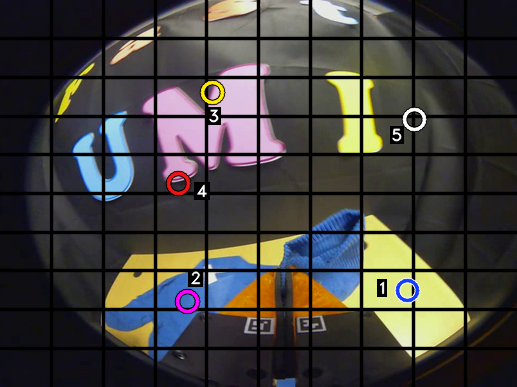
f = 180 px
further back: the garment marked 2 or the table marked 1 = the garment
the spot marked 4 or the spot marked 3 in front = the spot marked 3
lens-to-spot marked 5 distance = 15.6 inches
